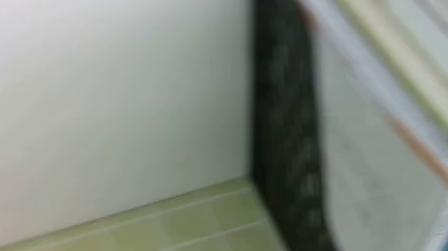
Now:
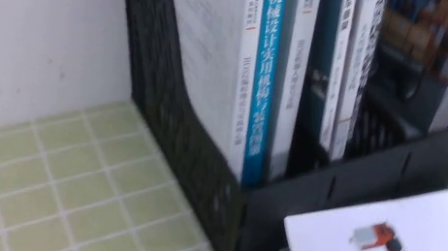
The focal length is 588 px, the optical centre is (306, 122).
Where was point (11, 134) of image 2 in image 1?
[133, 225]
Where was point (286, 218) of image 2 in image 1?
out of view
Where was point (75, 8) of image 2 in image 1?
[202, 104]
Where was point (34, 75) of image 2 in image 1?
[157, 167]
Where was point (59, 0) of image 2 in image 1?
[187, 100]
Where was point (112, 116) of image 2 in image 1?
[232, 200]
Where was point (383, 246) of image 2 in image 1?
out of view
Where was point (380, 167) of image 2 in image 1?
out of view
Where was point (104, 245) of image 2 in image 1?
out of view
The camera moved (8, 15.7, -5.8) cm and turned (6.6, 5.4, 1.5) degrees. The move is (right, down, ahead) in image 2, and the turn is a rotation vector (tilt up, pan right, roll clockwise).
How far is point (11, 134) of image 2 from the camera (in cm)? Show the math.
Match in image 1: (133, 225)
Lens distortion: small
With the camera's turn undone = (133, 225) rotated by (-6.6, -5.4, -1.5) degrees = (69, 307)
Parallax in y = 307 − 134 = 173 px
Pixels from centre = 307 − 122 = 185 px
Depth = (focal length × move down − pixels from centre × move ahead) ÷ parallax = (588 × 15.7 − 185 × (-5.8)) ÷ 173 = (9231.6 − (-1073)) ÷ 173 = 10304.6 ÷ 173 = 59.6 cm
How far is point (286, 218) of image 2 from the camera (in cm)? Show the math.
Match in image 1: out of view, so can't triangulate
Depth by eye ≈ 48.0 cm
